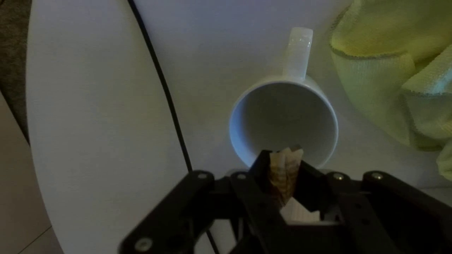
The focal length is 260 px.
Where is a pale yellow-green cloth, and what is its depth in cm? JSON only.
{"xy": [391, 41], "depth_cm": 24.1}
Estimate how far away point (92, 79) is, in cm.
36.1
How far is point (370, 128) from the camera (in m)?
0.280
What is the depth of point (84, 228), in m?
0.505
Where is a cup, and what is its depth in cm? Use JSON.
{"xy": [272, 115], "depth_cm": 27.2}
